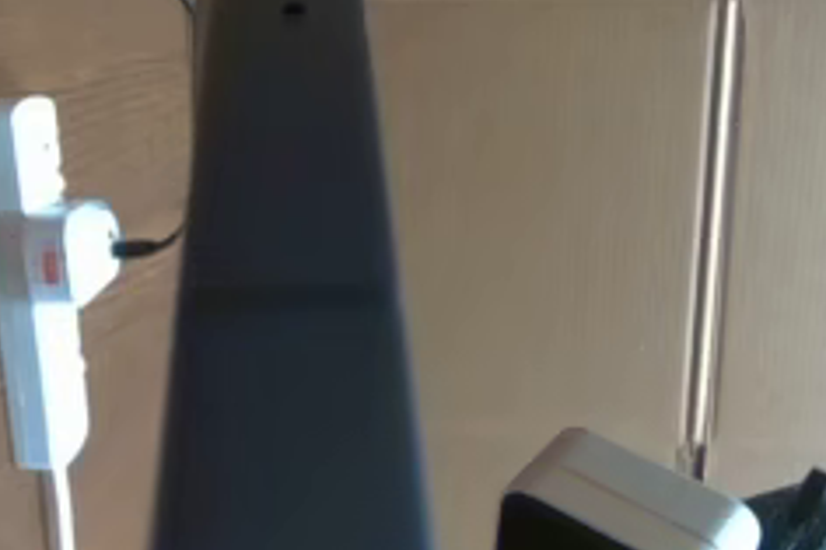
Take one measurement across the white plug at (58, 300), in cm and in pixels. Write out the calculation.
Real size ≈ 20.3 cm
Opposite edges: (35, 96), (76, 450)
Apparent size = √((76 - 35)² + (450 - 96)²) = 356 px
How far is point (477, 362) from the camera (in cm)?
100.2
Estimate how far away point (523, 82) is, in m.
0.93
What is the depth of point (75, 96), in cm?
71.7
